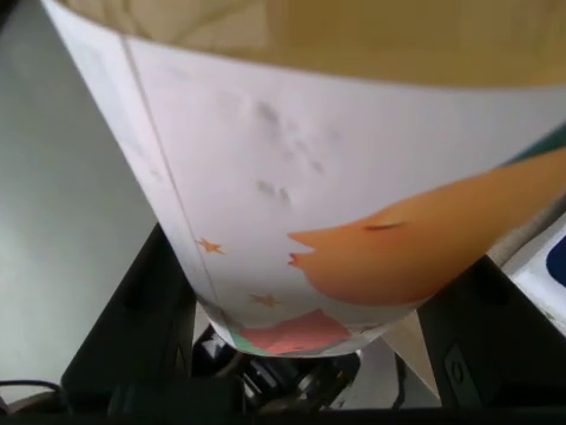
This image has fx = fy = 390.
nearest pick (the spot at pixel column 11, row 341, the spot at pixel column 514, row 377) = the spot at pixel column 514, row 377
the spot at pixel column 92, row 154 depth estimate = 128.6 cm
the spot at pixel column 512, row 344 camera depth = 7.6 cm
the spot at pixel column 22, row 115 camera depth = 139.7 cm
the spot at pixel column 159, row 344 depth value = 7.5 cm
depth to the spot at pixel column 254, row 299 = 8.2 cm
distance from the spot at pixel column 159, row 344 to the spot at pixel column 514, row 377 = 6.6 cm
